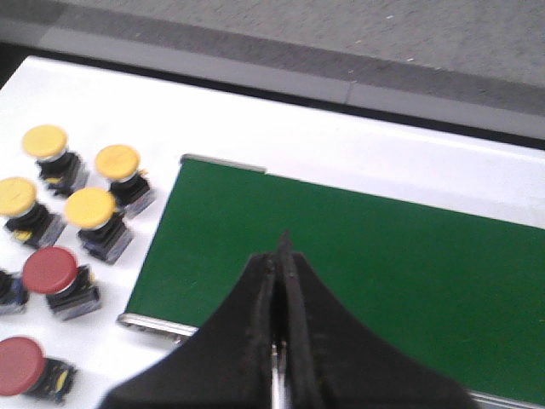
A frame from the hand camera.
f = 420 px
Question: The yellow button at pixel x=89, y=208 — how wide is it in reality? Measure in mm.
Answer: Something like 38 millimetres.

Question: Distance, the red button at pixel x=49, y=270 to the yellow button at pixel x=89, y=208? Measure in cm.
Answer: About 5.6 centimetres.

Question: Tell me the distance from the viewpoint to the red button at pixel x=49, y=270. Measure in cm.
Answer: Looks like 30.6 centimetres.

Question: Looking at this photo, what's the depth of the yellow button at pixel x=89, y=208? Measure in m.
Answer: 0.337 metres from the camera.

